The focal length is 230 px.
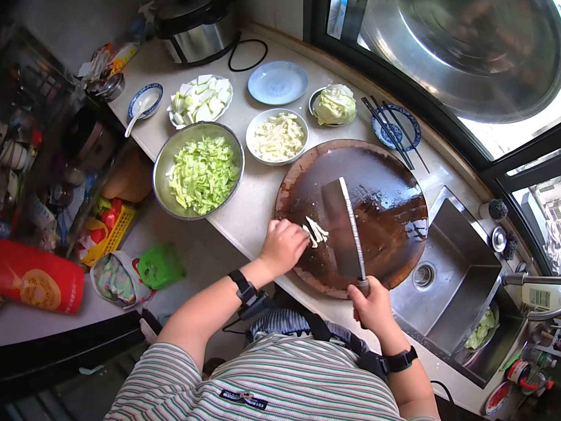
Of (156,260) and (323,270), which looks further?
(156,260)

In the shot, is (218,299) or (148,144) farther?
(148,144)

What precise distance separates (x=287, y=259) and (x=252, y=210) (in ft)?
0.62

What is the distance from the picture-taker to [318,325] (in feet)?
1.38

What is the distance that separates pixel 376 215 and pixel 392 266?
129 millimetres

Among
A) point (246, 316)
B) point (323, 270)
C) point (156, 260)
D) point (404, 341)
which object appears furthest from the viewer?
point (156, 260)

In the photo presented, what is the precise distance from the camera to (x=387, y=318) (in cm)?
32.6

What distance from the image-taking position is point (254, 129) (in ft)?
1.83

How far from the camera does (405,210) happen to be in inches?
19.88

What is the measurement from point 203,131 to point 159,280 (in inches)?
38.53

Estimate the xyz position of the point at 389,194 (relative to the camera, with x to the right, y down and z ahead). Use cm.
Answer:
(26.2, -3.9, 51.1)

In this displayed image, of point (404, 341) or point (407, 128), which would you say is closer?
point (404, 341)

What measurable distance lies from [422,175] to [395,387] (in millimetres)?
540

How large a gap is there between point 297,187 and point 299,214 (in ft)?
0.20

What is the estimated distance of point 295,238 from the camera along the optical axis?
1.449 feet

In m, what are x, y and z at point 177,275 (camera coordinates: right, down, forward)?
(-0.655, 0.405, 1.307)

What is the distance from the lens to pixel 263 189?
57.9cm

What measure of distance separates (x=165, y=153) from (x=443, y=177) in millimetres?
790

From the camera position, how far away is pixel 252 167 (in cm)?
60.0

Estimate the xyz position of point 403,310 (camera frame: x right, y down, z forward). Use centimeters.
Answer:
(41.9, 34.6, 65.4)

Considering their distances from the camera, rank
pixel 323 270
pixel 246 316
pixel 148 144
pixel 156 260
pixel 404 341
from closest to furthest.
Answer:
1. pixel 404 341
2. pixel 246 316
3. pixel 323 270
4. pixel 148 144
5. pixel 156 260

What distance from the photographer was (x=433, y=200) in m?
0.55

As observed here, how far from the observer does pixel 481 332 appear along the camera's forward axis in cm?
54.8
